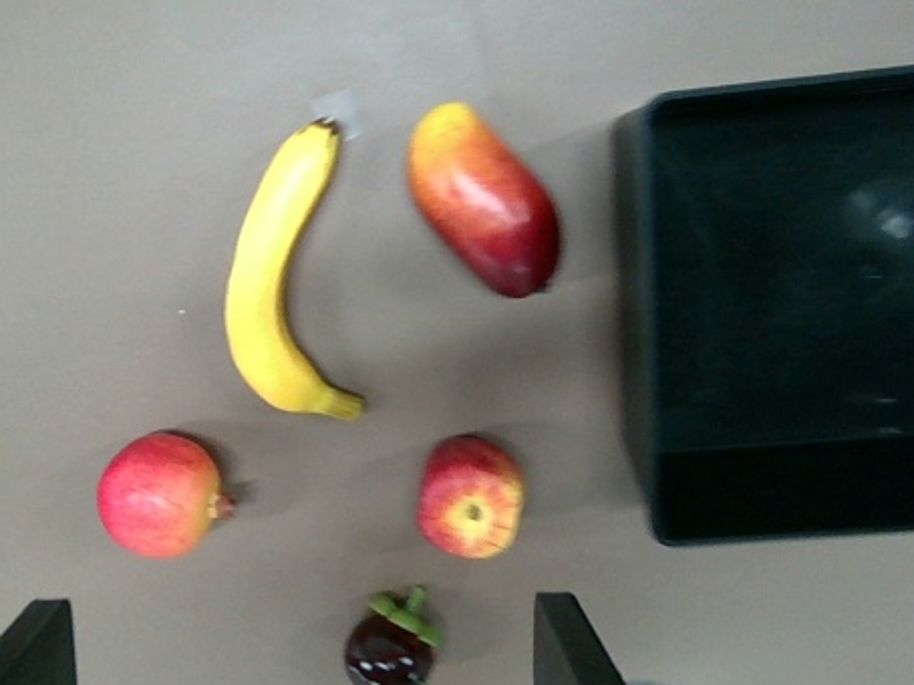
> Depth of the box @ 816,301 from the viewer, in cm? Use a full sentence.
The z-distance from the camera to the box @ 816,301 is 48.4 centimetres.
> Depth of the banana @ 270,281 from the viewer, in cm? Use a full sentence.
The z-distance from the camera to the banana @ 270,281 is 46.9 centimetres.
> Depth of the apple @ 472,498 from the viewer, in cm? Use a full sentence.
The z-distance from the camera to the apple @ 472,498 is 47.2 centimetres.
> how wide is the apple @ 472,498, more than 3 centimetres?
yes
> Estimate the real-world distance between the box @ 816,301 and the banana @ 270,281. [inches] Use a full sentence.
The distance of the box @ 816,301 from the banana @ 270,281 is about 13.4 inches.
